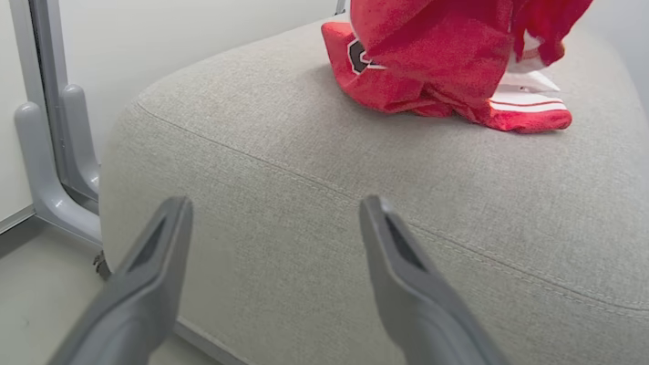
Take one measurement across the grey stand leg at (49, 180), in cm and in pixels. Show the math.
True size ≈ 19.5 cm
Endpoints: (15, 115), (78, 237)
Apparent size = √((78 − 15)² + (237 − 115)²) = 137 px
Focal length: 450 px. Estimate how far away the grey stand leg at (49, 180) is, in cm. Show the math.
Distance from the camera = focal length × true size ÷ apparent size = 450 × 19.5 ÷ 137 = 64.1 cm
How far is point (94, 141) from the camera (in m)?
0.769
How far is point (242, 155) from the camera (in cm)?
38.7
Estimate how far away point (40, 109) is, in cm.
63.8
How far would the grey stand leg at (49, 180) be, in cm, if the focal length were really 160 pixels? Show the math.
Distance from the camera = focal length × true size ÷ apparent size = 160 × 19.5 ÷ 137 = 22.8 cm
